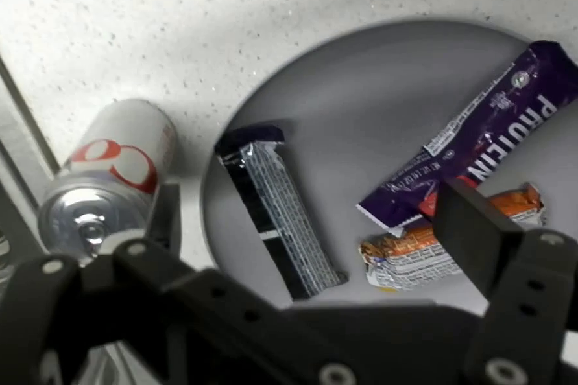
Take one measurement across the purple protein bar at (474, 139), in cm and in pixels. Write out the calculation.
Real size: about 3.7 cm
Opposite edges: (456, 116), (496, 166)
Size in the image = sqrt((496 - 456)^2 + (166 - 116)^2) = 64 px
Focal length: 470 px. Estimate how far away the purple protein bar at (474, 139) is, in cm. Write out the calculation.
Depth = focal length * real size / size in the image = 470 * 3.7 / 64 = 27.2 cm
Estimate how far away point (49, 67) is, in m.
0.301
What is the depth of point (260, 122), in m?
0.304
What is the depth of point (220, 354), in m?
0.085
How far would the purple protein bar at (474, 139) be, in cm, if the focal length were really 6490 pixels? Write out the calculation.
Depth = focal length * real size / size in the image = 6490 * 3.7 / 64 = 375.2 cm
